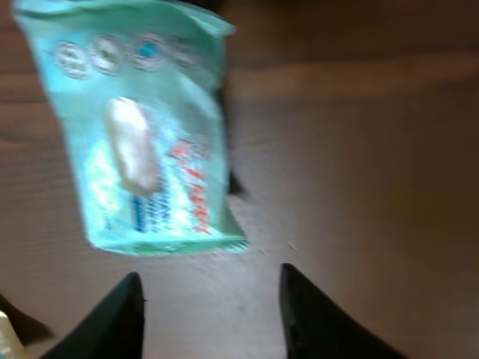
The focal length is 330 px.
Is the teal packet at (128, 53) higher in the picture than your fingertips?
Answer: yes
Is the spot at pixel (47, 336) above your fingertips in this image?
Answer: no
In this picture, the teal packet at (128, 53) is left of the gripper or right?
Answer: left
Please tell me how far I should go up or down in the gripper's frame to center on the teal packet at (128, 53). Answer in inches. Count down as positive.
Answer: -2.5
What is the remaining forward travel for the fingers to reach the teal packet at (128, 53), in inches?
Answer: 2.0
